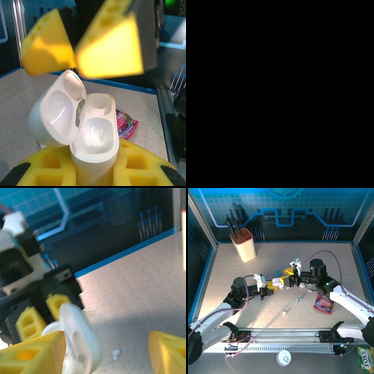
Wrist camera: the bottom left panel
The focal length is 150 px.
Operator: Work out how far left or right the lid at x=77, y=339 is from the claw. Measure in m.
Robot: Left 0.021 m
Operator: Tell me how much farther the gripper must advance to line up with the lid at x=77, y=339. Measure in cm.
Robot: Around 1.0 cm
